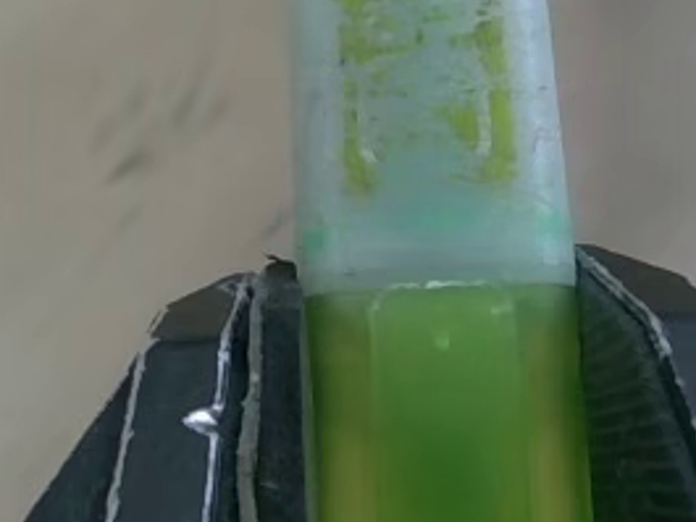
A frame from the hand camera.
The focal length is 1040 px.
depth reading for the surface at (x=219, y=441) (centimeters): 6.8
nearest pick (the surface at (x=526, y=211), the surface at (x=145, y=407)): surface at (x=145, y=407)
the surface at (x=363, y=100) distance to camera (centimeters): 9.5
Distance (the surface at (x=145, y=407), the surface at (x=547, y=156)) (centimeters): 4.4
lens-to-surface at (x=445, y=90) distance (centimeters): 9.4
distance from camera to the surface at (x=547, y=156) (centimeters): 9.3
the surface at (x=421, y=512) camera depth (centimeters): 8.5
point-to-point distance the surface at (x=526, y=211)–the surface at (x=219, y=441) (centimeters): 3.7
